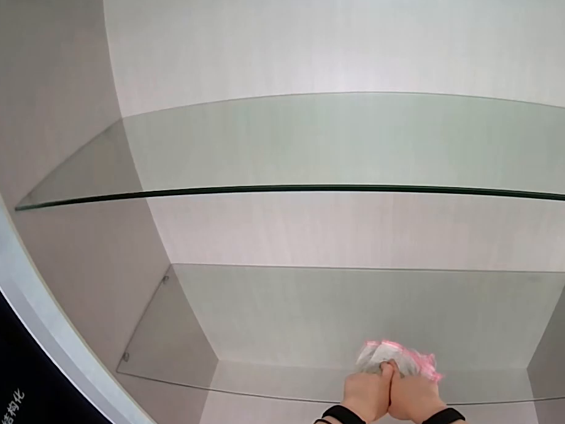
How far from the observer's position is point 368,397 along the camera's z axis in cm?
46.1

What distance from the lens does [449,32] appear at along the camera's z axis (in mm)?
519

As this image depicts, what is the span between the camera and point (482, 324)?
2.806 feet

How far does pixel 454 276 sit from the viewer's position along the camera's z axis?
0.780m

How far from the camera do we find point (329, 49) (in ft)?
1.886

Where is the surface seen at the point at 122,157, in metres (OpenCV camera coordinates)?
(-0.340, -0.118, 0.735)

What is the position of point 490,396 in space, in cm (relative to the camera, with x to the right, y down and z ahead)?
(67.7, 63.0, 102.8)

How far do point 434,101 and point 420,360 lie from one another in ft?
1.421

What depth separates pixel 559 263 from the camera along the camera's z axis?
0.671 m

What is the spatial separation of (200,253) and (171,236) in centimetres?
8.5

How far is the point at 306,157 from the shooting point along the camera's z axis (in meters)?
0.672

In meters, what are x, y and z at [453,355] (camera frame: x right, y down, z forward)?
(0.478, 0.414, 0.948)

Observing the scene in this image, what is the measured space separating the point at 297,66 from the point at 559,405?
96.1 centimetres

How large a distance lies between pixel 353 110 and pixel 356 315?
1.781 ft

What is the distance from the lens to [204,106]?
67.9cm

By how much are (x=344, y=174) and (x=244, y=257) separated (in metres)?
0.329

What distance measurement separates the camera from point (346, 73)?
0.582 m
